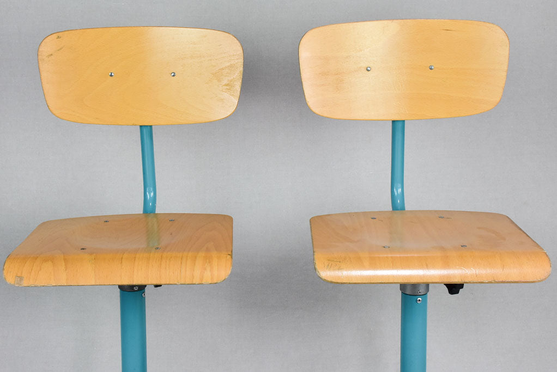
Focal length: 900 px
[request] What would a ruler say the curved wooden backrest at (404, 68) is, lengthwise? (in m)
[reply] ~0.36 m
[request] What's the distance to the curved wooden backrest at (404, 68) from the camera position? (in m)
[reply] ~1.60 m
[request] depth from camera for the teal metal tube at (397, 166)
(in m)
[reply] ~1.61 m
